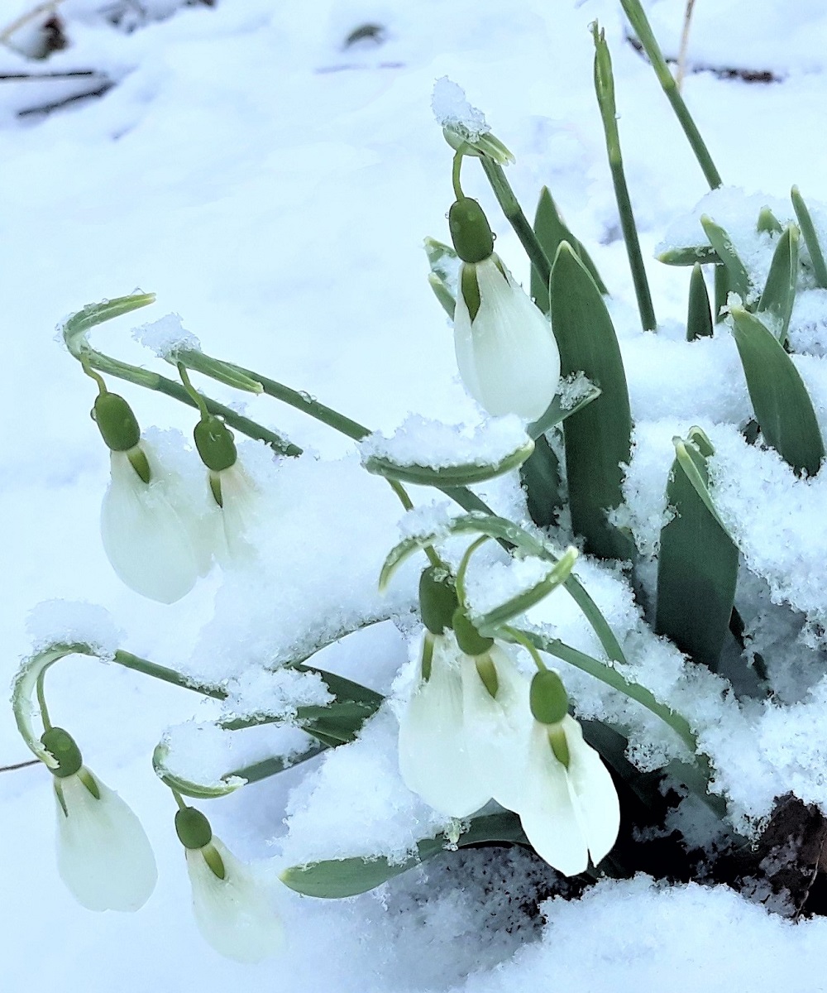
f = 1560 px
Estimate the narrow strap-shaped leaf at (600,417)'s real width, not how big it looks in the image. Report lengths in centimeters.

It's about 1.0 centimeters across.

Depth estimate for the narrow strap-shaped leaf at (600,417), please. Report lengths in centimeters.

23.5 centimeters or so.

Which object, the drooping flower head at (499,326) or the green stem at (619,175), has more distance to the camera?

The green stem is the farther one.

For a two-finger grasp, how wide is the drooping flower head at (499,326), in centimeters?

Just about 1.1 centimeters.

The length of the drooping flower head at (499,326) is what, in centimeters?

Best guess, 2.8 centimeters.

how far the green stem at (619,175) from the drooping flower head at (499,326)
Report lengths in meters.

Estimated: 0.067 meters.

